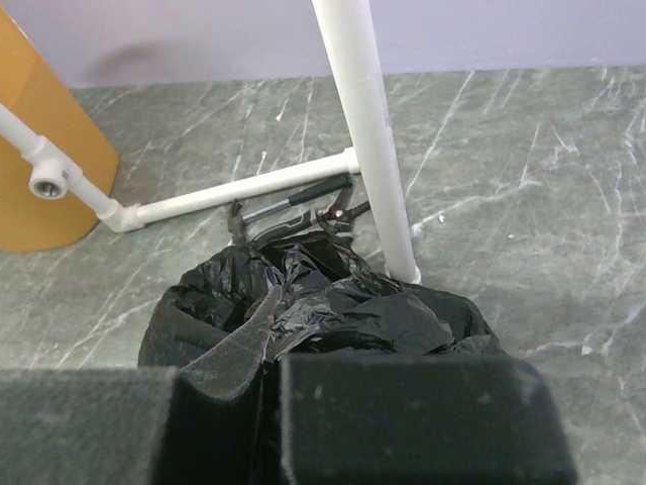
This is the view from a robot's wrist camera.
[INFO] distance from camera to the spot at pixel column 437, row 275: 0.476 metres
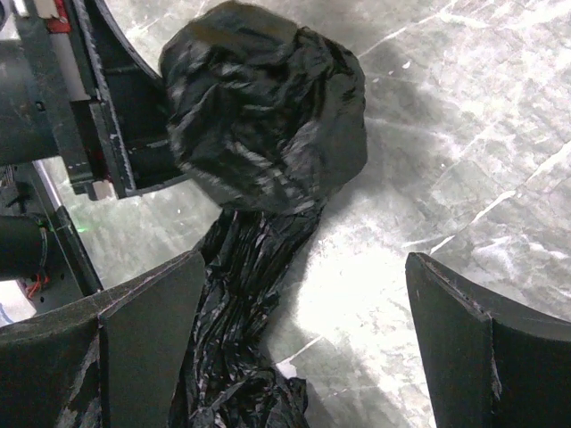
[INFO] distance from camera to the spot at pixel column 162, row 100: 0.206 metres
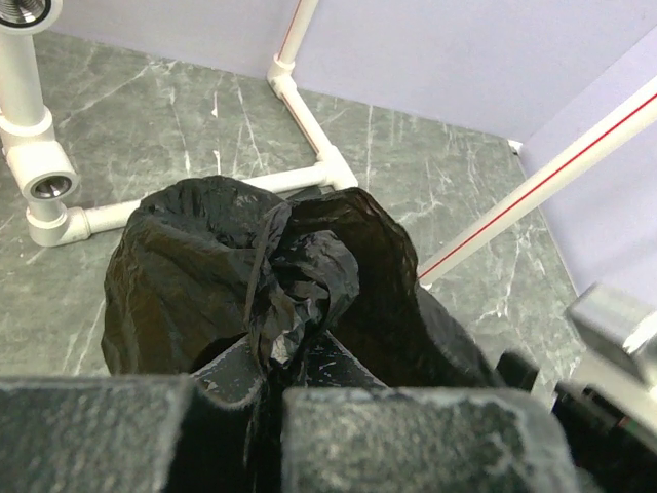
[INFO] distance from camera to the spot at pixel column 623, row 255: 0.748 metres
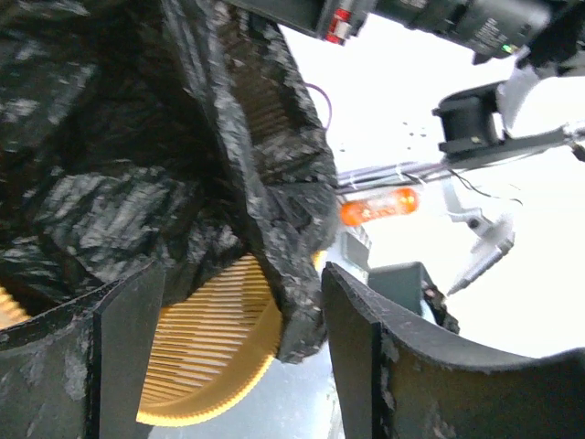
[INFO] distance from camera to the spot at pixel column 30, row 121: 0.188 metres
